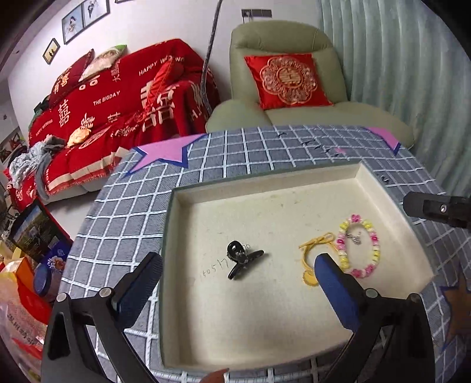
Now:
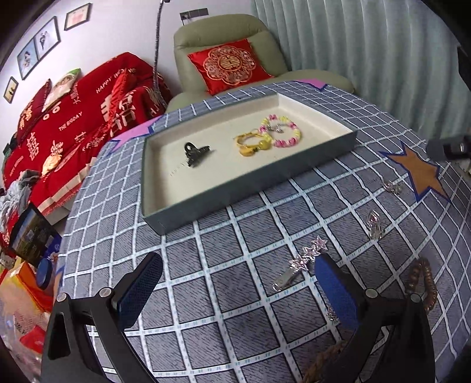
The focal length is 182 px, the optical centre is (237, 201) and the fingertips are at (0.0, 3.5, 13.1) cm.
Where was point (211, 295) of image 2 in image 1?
out of view
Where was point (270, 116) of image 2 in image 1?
[353, 217]
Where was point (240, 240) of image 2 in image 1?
out of view
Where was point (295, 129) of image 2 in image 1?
[375, 246]
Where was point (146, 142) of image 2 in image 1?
[173, 194]
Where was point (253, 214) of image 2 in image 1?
[294, 376]
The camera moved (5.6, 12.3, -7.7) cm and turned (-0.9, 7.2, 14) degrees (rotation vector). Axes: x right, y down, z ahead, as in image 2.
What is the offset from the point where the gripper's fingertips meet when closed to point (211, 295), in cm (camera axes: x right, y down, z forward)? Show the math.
Same point in image 1: out of view, so can't triangulate
Depth by eye: about 13.7 cm
Right of the camera: about -2.2 cm
Down from the camera: about 7.9 cm
Offset = (right, down, depth) - fingertips = (-2.2, 7.9, 13.7) - (0.0, 3.5, 13.1) = (-2.2, 4.4, 0.6) cm
Between the fingers? no
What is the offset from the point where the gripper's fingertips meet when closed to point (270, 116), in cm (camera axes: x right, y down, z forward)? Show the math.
Same point in image 1: (353, 217)
Lens distortion: too large to triangulate
Depth by eye: about 26.8 cm
Right of the camera: about 5.3 cm
Down from the camera: about -13.7 cm
Offset = (right, down, depth) - fingertips = (5.3, -13.7, 26.8) - (0.0, 3.5, 13.1) = (5.3, -17.2, 13.7) cm
Between the fingers? no
